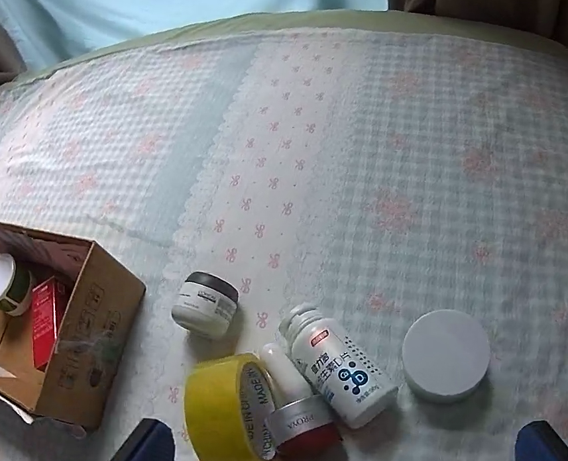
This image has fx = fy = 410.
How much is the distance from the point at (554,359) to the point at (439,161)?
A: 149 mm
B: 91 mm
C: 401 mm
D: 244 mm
D
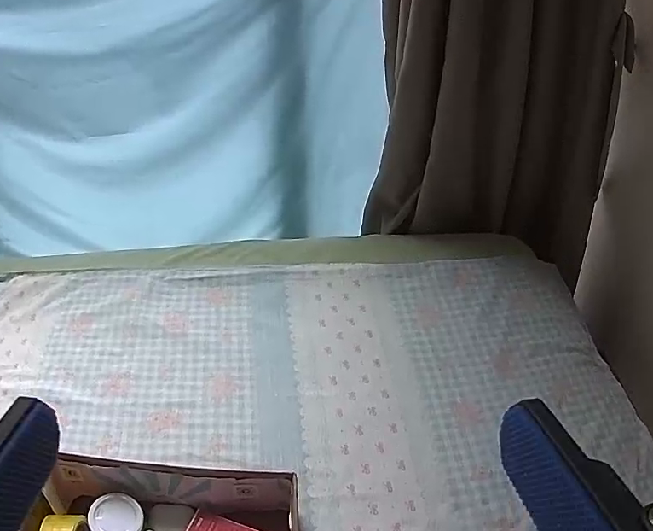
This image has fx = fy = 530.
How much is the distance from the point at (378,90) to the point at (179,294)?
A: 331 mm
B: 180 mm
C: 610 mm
C
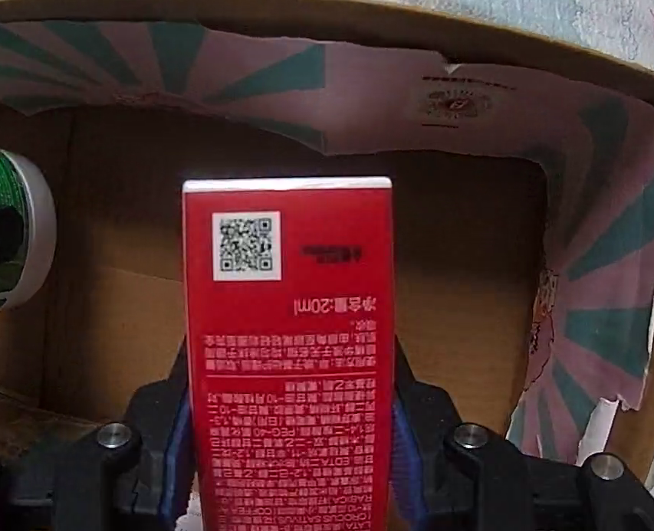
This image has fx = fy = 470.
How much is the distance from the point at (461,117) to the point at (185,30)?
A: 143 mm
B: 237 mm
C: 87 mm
C
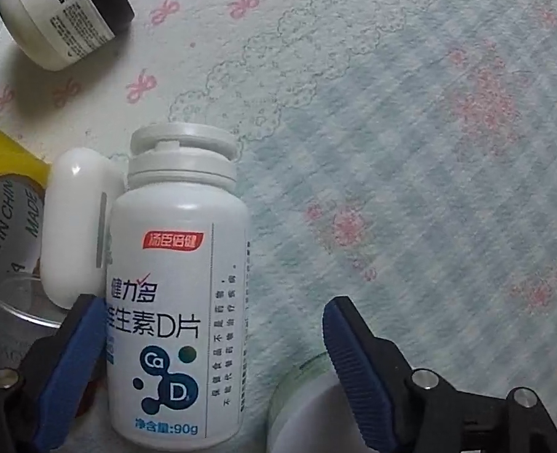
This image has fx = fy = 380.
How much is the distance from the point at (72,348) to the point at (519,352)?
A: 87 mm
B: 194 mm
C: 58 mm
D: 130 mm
B
